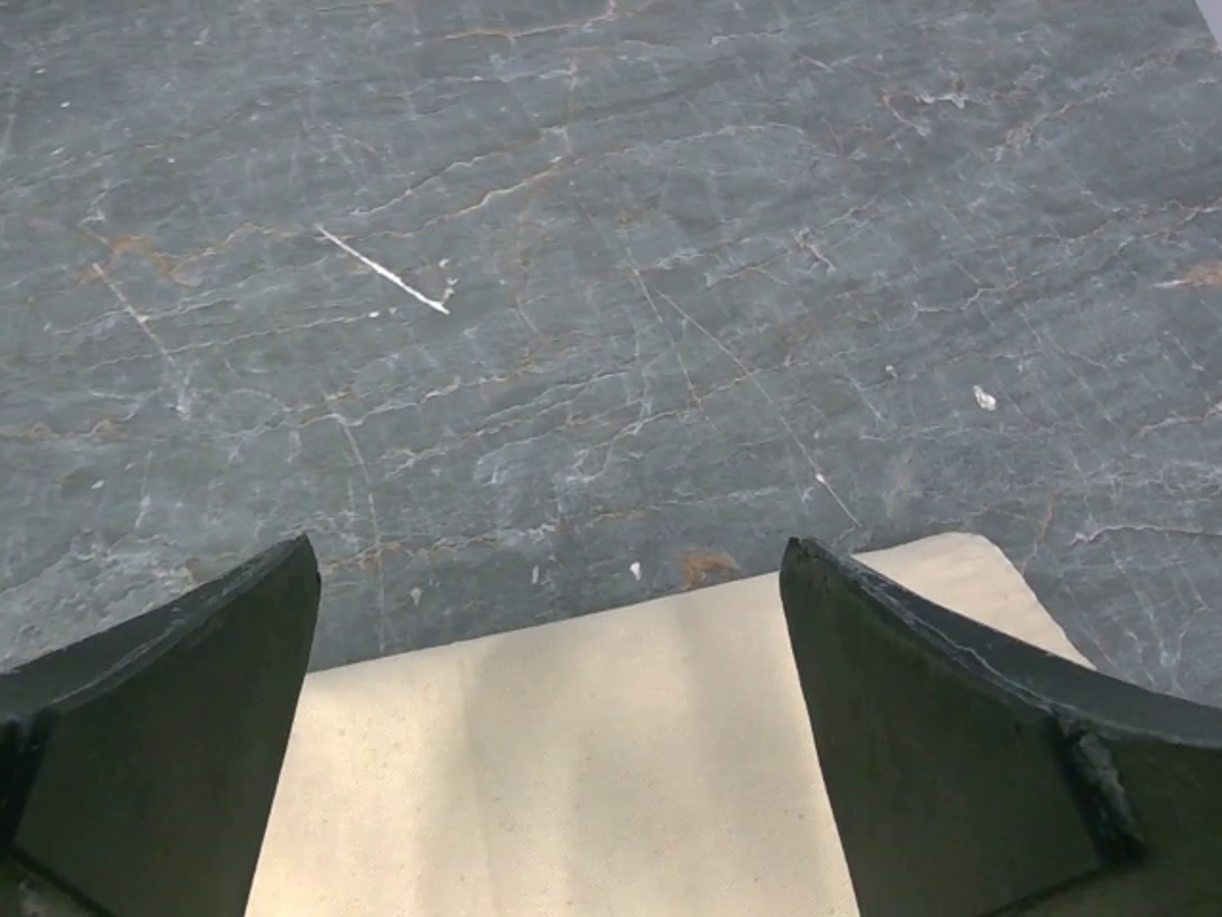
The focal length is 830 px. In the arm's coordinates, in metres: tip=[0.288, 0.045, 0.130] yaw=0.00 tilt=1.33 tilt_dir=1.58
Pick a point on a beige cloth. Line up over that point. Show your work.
Beige cloth: at (569, 757)
Spot straight below the gripper: (552, 649)
Offset right in the picture: about 0.005 m
Offset up in the picture: about -0.027 m
Picture right, in the arm's axes = (cos(yaw), sin(yaw)) = (cos(0.00), sin(0.00)) = (1.000, 0.000)
Picture up, in the arm's axes = (-sin(yaw), cos(yaw)) = (0.000, 1.000)
Move = offset right * picture right + offset up * picture up = 0.005 * (1.000, 0.000) + (-0.027) * (0.000, 1.000) = (0.005, -0.027) m
New position = tip + move = (0.288, 0.045) + (0.005, -0.027) = (0.293, 0.018) m
Length of the move = sqrt(0.005^2 + (-0.027)^2) = 0.027 m
Lined up before moving (within 0.02 m)? 0.027 >= 0.02, so no
